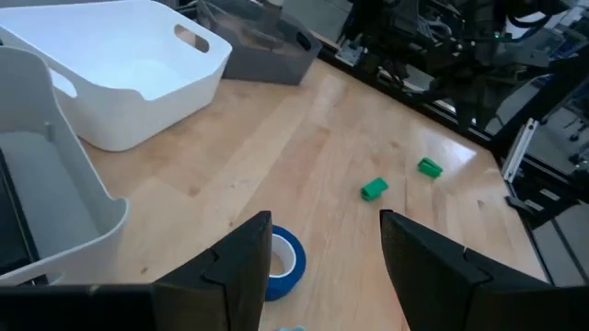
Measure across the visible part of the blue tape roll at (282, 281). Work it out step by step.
Actual size ~ 5.5 cm
Opposite edges: (283, 295), (290, 233)
Size in the image = sqrt((290 - 283)**2 + (295 - 233)**2) = 62 px
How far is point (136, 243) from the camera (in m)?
0.241
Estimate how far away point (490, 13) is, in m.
0.427
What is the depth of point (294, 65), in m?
0.515
